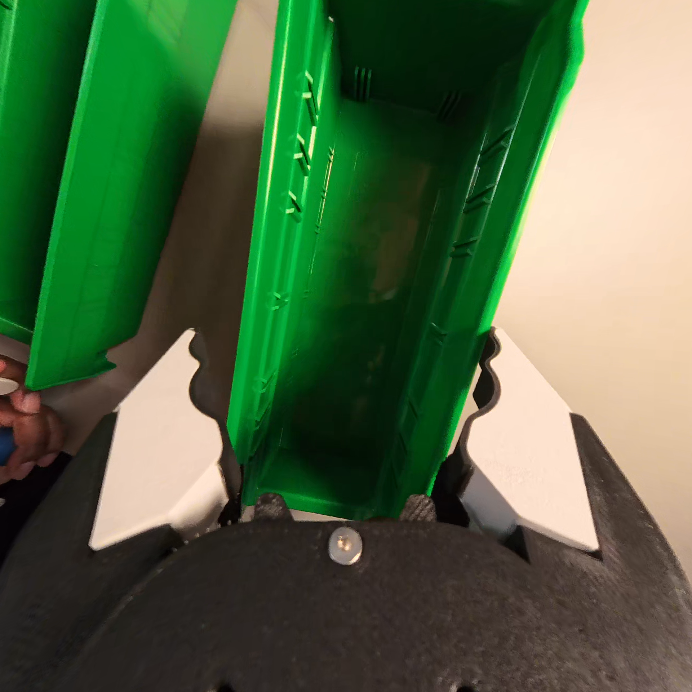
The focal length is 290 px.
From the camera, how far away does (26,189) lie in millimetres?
199

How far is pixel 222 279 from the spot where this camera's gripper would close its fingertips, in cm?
14.2

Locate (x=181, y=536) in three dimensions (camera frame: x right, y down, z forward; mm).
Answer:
(-34, 39, 59)

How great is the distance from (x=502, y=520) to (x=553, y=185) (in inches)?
10.24

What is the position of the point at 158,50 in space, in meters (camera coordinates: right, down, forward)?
(-0.098, -0.155, 0.152)

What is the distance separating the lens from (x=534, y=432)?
77 mm

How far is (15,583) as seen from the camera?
0.157 feet

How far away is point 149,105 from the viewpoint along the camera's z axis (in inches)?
6.35

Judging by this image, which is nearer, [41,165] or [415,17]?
[415,17]

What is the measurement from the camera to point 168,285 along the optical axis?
24.5 centimetres

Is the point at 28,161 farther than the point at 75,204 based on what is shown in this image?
Yes

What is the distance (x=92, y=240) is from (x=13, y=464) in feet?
0.667

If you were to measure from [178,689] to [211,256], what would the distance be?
250 millimetres

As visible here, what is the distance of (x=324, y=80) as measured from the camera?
0.465 feet

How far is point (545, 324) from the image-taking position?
9.80 inches

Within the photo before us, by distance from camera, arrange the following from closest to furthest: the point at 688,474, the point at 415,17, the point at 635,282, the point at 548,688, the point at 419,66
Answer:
the point at 548,688 < the point at 415,17 < the point at 419,66 < the point at 635,282 < the point at 688,474

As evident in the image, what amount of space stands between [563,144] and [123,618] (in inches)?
12.68

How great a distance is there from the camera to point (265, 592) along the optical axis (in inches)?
1.76

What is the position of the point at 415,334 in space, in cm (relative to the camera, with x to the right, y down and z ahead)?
(4.5, -0.7, 18.8)

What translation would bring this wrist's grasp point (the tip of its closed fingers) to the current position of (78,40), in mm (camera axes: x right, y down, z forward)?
(-173, -185, 37)

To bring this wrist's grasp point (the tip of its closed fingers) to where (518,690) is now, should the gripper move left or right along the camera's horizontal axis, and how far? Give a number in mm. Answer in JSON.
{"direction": "right", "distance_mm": 24}

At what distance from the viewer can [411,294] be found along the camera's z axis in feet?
0.652

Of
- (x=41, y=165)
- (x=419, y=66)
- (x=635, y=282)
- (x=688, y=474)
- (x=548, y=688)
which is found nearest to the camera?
(x=548, y=688)

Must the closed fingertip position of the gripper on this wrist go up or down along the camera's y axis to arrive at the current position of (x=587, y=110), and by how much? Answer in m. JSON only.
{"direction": "up", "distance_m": 0.156}

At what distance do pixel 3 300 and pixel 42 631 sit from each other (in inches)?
11.06

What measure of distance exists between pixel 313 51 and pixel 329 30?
0.024 meters

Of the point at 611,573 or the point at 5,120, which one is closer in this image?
the point at 611,573
